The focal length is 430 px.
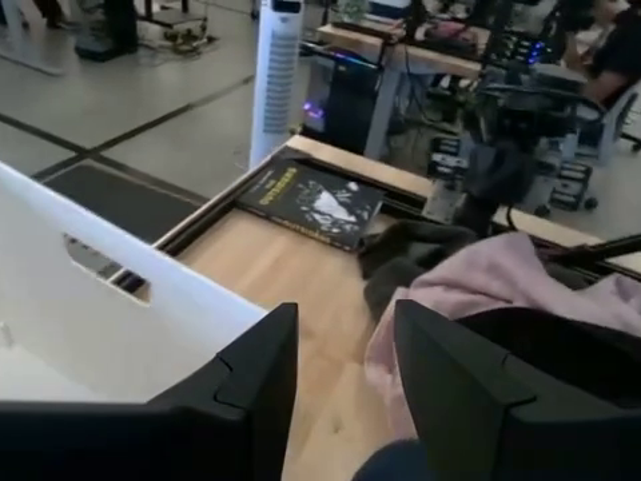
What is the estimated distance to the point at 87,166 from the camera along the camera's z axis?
2.36 metres

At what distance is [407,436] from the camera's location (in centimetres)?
42.1

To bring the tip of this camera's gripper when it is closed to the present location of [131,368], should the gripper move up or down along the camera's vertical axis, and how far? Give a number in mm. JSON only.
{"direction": "down", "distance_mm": 89}

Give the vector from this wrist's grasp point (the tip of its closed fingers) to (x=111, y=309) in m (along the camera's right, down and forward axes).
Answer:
(-0.171, 0.034, 0.224)

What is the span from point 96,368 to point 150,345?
9.8 cm

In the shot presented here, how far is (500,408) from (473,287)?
0.45 metres

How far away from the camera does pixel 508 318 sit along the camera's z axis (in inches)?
15.61

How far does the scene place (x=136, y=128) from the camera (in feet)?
9.21

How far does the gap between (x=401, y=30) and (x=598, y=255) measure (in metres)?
1.93

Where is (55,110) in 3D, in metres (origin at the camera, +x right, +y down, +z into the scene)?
(-1.802, -0.885, 2.849)

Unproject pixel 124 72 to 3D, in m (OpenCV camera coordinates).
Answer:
(-1.641, -1.404, 3.548)

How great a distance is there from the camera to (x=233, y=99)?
3.40 metres

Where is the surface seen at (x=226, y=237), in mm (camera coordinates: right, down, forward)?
(-146, -5, 664)

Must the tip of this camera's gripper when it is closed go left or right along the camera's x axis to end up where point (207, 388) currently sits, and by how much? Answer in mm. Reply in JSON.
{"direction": "left", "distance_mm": 22}

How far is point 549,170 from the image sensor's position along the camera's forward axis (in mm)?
495

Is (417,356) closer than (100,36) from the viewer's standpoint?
Yes

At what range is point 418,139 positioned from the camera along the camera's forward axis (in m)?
2.84

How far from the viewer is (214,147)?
2.75 metres

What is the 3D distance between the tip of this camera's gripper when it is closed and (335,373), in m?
0.41

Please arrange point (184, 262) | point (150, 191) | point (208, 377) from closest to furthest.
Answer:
point (208, 377) < point (184, 262) < point (150, 191)

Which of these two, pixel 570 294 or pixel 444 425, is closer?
pixel 444 425

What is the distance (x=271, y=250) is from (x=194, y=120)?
2650 mm

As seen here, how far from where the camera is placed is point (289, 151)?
87.3 centimetres

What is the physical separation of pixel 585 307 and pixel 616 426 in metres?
0.45

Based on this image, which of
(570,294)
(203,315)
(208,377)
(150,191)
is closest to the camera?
(208,377)

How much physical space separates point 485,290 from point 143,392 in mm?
356

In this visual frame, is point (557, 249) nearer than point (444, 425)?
No
